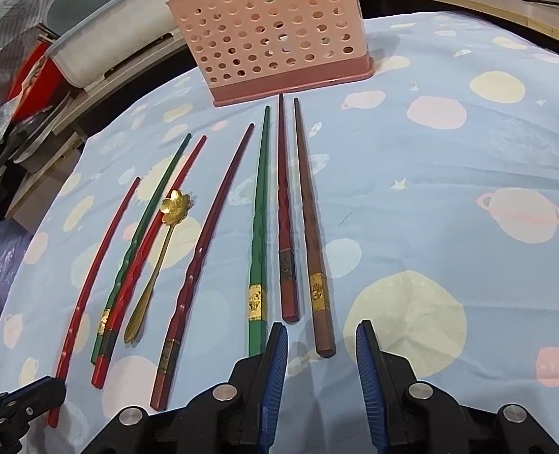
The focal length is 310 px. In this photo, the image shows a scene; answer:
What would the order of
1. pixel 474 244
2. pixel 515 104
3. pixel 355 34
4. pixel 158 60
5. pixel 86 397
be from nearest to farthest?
pixel 474 244 → pixel 86 397 → pixel 515 104 → pixel 355 34 → pixel 158 60

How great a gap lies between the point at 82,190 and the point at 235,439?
40.8 cm

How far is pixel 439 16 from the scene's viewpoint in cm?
39.2

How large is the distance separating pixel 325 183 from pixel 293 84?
0.16m

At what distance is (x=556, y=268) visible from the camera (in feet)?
0.35

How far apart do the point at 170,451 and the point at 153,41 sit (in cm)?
84.3

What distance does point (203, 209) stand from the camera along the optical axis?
0.23m

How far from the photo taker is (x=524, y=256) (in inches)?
4.66

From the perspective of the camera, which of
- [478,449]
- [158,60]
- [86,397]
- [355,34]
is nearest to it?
[478,449]

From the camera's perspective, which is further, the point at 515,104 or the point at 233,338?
the point at 515,104

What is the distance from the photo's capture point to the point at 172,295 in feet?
0.60

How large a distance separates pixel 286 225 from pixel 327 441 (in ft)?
0.38

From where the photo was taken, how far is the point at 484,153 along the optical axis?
16.9 centimetres

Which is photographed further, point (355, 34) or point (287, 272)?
point (355, 34)

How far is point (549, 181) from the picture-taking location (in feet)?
0.45

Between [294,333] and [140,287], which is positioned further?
[140,287]

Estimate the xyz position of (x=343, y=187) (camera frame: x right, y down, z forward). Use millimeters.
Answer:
(39, -25, 189)

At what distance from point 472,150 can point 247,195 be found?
0.16 metres

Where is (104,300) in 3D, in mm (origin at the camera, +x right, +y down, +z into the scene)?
(-133, 51, 206)

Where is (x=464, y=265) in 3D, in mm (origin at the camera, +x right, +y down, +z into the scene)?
(86, 17, 129)

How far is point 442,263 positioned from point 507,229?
43 mm

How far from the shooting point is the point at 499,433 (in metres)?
0.05

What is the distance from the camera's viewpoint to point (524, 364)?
0.09 meters
